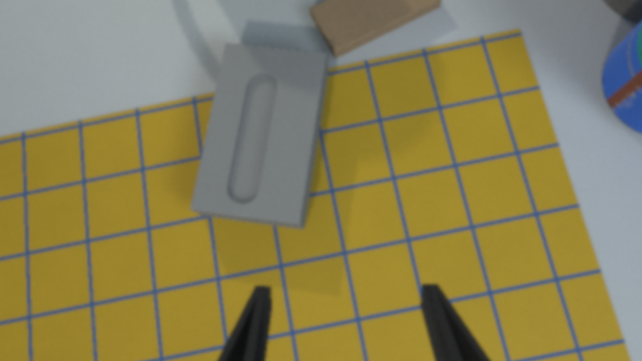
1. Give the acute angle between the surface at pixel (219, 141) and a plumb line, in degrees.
90
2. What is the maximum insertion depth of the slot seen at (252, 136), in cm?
0.4
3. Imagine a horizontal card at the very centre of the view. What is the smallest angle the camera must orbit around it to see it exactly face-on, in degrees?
14
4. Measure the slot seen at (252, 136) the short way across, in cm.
2.0
